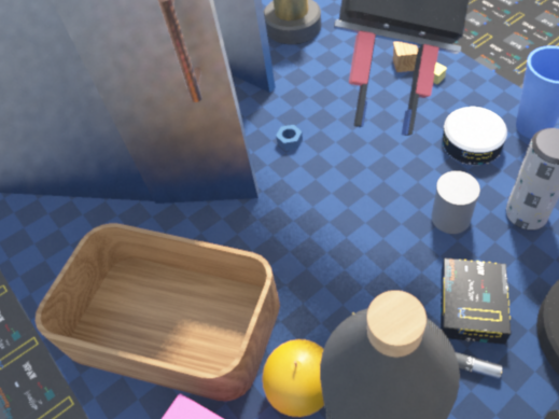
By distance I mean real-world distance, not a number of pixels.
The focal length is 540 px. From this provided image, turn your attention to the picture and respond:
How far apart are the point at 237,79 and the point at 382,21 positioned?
43.4 centimetres

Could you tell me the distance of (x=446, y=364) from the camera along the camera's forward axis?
30.9 centimetres

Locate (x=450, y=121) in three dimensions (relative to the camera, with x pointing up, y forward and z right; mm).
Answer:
(122, 716, 236)

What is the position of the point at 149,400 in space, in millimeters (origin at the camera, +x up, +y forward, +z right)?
(-198, 581, -133)

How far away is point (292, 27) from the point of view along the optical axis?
0.876 m

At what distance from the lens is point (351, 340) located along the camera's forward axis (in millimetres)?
308

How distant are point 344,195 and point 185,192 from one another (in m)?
0.205

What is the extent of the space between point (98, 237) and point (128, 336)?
0.382 ft

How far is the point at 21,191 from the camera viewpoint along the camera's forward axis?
0.766m

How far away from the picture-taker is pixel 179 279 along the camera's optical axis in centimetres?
65.9

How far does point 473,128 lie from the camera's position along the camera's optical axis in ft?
2.309

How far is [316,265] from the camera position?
65.0 centimetres

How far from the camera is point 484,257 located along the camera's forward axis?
627 mm

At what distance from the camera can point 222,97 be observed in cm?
57.6

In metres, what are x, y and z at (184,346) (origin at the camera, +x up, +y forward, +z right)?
(-0.150, 0.608, -0.102)
